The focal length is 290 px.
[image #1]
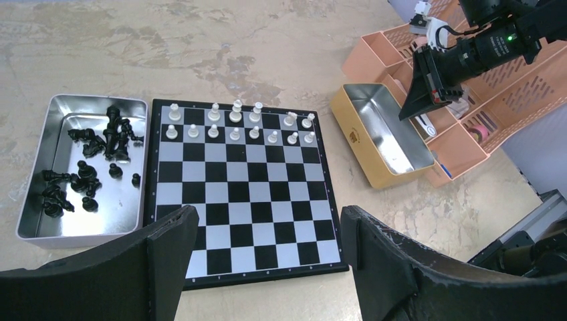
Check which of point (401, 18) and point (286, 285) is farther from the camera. point (401, 18)
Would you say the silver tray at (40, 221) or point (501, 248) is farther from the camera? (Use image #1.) point (501, 248)
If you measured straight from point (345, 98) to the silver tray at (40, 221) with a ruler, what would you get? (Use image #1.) about 461 millimeters
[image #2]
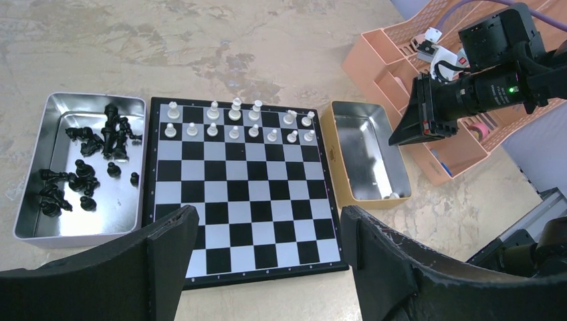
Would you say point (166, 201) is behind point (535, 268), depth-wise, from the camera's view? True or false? false
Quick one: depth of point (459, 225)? about 541 millimeters
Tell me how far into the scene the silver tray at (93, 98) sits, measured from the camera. about 390 millimeters
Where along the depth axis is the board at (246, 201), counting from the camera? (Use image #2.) about 415 millimeters
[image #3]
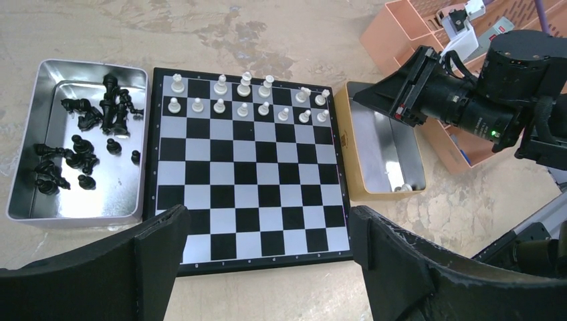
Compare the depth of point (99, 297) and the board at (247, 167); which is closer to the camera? point (99, 297)
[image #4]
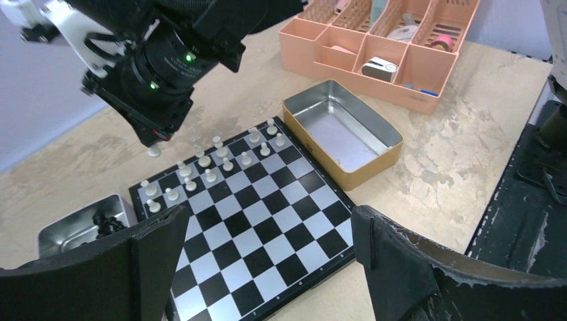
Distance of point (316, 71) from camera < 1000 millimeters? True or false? true
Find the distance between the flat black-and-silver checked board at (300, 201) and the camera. about 420 millimeters
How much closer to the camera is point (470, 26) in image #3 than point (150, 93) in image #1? 105 millimeters
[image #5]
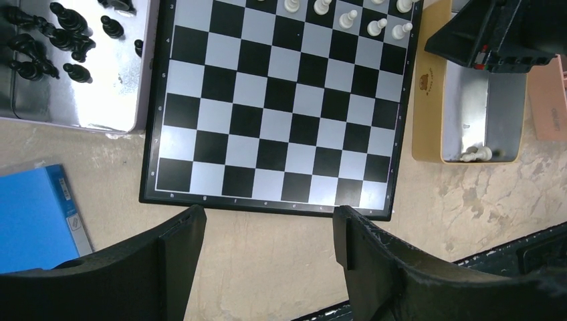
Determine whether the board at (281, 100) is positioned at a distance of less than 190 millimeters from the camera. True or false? false
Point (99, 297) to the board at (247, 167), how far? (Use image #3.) about 323 millimeters
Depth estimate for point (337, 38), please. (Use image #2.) about 673 millimeters
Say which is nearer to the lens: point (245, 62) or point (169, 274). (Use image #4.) point (169, 274)
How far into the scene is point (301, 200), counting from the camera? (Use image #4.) about 421 millimeters
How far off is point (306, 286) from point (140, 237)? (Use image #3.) about 329 millimeters
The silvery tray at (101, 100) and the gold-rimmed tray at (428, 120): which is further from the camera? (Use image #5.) the gold-rimmed tray
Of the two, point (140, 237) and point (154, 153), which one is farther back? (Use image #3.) point (154, 153)
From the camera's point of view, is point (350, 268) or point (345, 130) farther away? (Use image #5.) point (345, 130)
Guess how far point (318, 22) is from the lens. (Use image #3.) about 562 millimeters
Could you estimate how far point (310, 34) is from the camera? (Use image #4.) about 595 millimeters
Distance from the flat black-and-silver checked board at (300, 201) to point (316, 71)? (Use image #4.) about 302 millimeters
